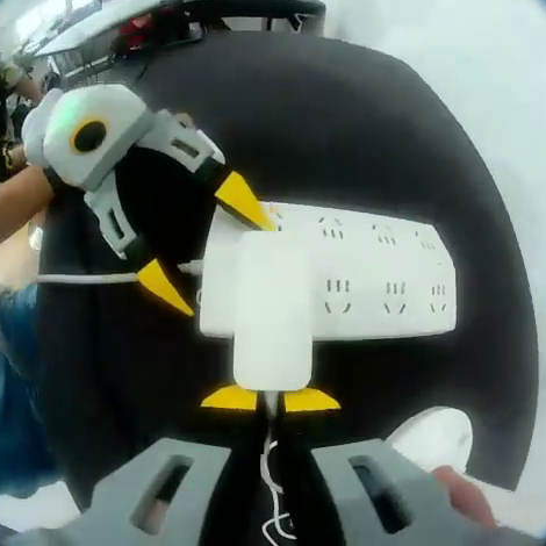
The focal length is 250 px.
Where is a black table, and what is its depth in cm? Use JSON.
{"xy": [361, 117], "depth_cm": 26.3}
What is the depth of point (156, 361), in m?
0.16
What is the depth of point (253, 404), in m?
0.08
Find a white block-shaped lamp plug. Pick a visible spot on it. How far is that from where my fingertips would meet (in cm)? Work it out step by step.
Where the fingertips would meet: pixel (292, 370), depth ≈ 12.8 cm
White block-shaped lamp plug: pixel (270, 302), depth ≈ 9.6 cm
Forward = object depth - fingertip depth = 9.6 - 12.8 = -3.2 cm
Right of the fingertips ≈ -1.2 cm
Down from the fingertips ≈ -4.3 cm
Straight-line distance = √(forward² + right² + down²) = √((-3.2)² + (-1.2)² + (-4.3)²) = 5.5 cm
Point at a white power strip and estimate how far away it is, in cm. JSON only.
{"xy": [385, 279], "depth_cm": 16.3}
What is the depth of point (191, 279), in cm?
17.7
